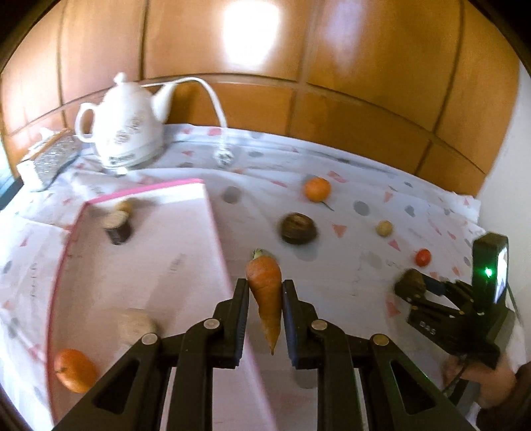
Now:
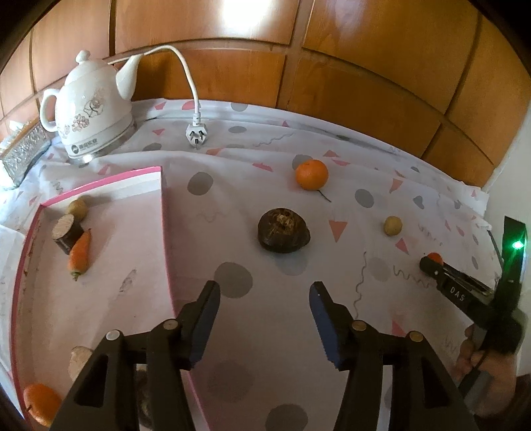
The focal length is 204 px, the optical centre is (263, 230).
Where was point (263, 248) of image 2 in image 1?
[284, 241]
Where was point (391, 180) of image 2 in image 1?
[384, 193]
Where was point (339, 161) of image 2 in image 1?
[340, 179]
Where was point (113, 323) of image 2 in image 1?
[163, 294]
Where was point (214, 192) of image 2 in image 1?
[243, 201]
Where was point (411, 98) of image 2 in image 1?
[401, 121]
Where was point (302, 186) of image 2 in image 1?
[310, 198]
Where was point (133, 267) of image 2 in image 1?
[182, 253]
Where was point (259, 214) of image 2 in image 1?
[279, 217]
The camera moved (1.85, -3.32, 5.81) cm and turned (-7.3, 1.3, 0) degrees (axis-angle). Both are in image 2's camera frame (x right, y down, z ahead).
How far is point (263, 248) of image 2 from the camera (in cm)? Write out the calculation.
Match in image 1: (284, 241)
Lens distortion: small
Without the rotation = (284, 241) rotated by (7.3, -1.3, 0) degrees = (279, 215)
Disparity in y = 215 − 248 = -33 px
Pixels from centre = 215 − 230 = -15 px
Depth = (focal length × move down − pixels from centre × move ahead) ÷ disparity = (204 × (-3.32) − (-15) × 5.81) ÷ (-33) = (-677.28 − (-87.15)) ÷ (-33) = -590.13 ÷ (-33) = 17.9 cm
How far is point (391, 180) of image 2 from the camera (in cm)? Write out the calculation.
Match in image 1: (384, 193)
Lens distortion: too large to triangulate
Estimated depth ≈ 26.9 cm
